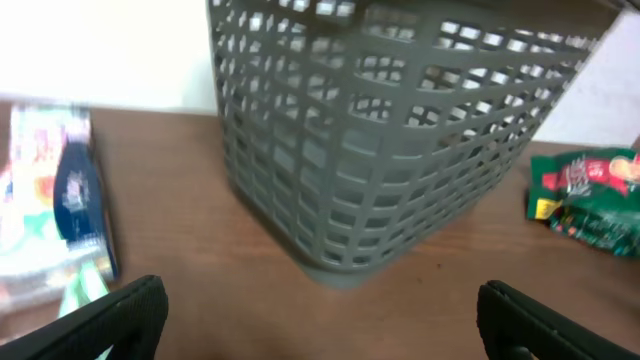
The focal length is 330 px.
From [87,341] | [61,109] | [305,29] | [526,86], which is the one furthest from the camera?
[61,109]

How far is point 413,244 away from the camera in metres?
0.368

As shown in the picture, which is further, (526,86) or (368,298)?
(368,298)

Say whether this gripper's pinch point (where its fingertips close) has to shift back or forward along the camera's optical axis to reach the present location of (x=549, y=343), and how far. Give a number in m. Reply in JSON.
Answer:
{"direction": "back", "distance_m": 0.029}

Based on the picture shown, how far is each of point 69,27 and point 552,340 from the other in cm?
64.1

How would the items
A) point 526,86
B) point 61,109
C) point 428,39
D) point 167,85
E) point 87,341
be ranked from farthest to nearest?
point 167,85 → point 61,109 → point 526,86 → point 428,39 → point 87,341

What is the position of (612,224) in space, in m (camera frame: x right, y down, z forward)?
(0.373, 0.057, 0.414)

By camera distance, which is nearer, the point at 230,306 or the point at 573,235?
the point at 230,306

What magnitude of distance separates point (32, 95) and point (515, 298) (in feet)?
2.284

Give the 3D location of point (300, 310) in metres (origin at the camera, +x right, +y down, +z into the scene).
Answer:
(-0.019, 0.114, 0.285)

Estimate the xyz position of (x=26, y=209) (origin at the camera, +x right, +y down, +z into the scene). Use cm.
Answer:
(-23.0, 2.3, 25.0)

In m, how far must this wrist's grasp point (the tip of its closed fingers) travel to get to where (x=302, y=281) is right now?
0.226

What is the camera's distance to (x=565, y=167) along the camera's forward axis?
1.715 feet

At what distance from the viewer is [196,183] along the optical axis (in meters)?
0.413

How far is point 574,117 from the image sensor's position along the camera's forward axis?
0.776 metres

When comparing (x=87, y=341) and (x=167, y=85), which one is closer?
(x=87, y=341)

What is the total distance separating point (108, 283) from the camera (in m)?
0.268

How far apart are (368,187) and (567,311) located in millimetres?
284

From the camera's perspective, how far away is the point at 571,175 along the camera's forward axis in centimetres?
49.2

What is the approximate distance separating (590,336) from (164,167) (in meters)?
0.454

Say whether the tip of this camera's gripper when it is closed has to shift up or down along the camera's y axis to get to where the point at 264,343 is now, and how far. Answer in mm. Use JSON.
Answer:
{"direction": "down", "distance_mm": 95}

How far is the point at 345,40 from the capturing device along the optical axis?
0.176m

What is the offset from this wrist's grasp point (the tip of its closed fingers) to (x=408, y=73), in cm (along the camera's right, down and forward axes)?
(4.7, -9.1, 7.9)

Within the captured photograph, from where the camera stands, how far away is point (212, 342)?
24.8 centimetres

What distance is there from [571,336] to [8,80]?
0.716 m

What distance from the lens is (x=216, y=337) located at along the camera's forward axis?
0.251 m

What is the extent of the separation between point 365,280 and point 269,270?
96 millimetres
